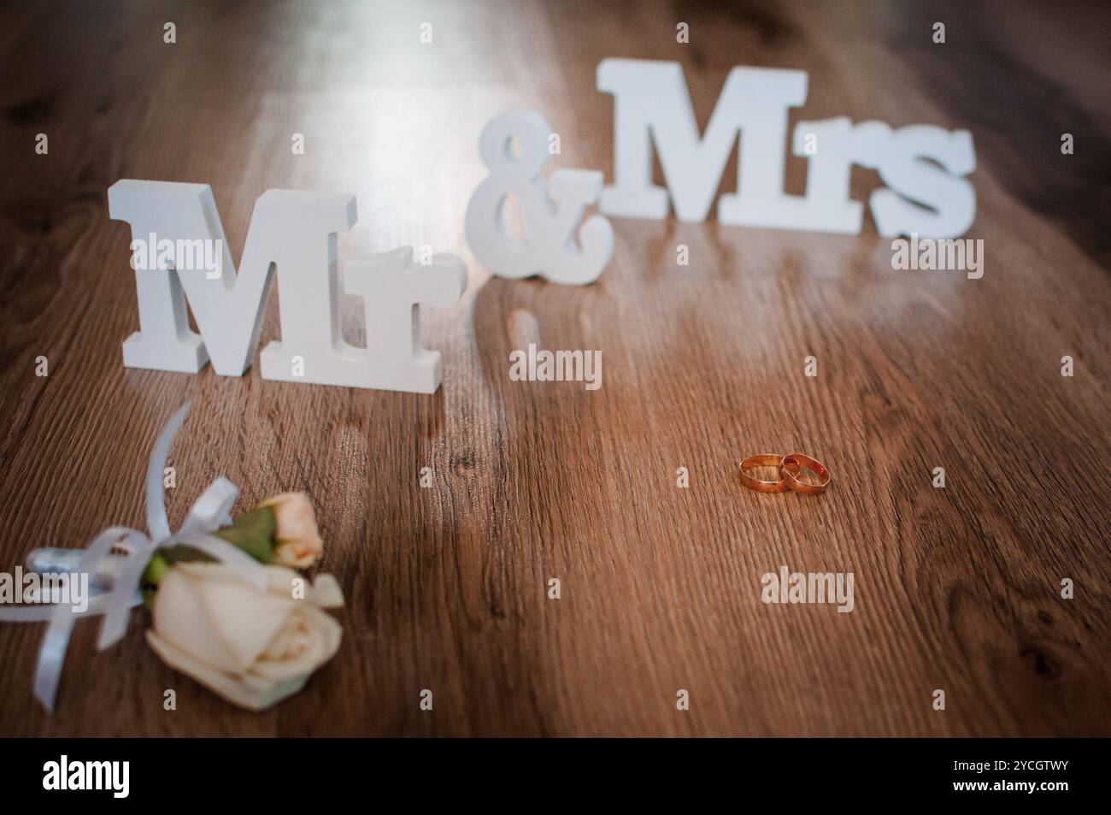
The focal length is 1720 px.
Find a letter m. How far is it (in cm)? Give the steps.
Pixel: (230, 292)
Edge pixels: (139, 297), (355, 221)
Apparent span = √((355 - 139)² + (297 - 221)²) = 229 px
Actual span ≈ 9.8 cm
Distance from the camera = focal length × actual span / apparent span = 1720 × 9.8 / 229 = 73.6 cm
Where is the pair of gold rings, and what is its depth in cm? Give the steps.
Pixel: (785, 474)
Edge pixels: (741, 470), (829, 476)
Apparent span = √((829 - 741)² + (476 - 470)²) = 88 px
Actual span ≈ 3.6 cm
Distance from the camera = focal length × actual span / apparent span = 1720 × 3.6 / 88 = 70.4 cm
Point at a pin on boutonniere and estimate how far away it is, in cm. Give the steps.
Pixel: (241, 613)
Edge pixels: (190, 675), (314, 517)
Apparent span = √((314 - 190)² + (675 - 517)²) = 201 px
Actual span ≈ 6.6 cm
Distance from the camera = focal length × actual span / apparent span = 1720 × 6.6 / 201 = 56.5 cm
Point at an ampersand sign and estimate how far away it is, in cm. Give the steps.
Pixel: (537, 208)
Edge pixels: (492, 121), (574, 284)
Apparent span = √((574 - 492)² + (284 - 121)²) = 182 px
Actual span ≈ 9.0 cm
Distance from the camera = focal length × actual span / apparent span = 1720 × 9.0 / 182 = 85.1 cm
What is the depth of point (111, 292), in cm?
82.9
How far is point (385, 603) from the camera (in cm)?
62.7
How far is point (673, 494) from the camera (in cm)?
69.0
